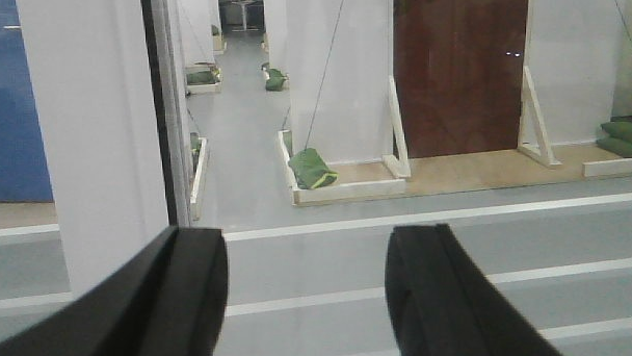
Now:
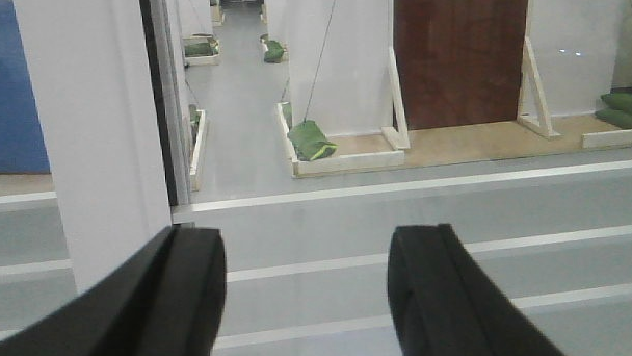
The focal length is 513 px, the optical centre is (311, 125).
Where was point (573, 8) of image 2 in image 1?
[570, 39]
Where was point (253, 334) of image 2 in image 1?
out of view
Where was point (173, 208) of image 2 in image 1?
hidden
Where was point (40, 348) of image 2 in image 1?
on the gripper
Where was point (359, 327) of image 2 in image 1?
out of view
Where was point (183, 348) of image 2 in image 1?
on the gripper
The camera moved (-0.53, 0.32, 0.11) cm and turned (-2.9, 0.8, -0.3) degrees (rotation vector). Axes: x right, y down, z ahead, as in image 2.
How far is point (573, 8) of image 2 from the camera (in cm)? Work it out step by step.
In image 1: (570, 39)
Lens distortion: small
With the camera's turn undone = (570, 39) rotated by (2.9, -0.8, 0.3) degrees = (564, 14)
Shift in x = 564 - 573 = -9 px, too small to triangulate
Depth by eye ≈ 38.5 cm
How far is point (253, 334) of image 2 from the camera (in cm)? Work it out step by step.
In image 1: out of view, so can't triangulate
Depth by eye ≈ 43.4 cm
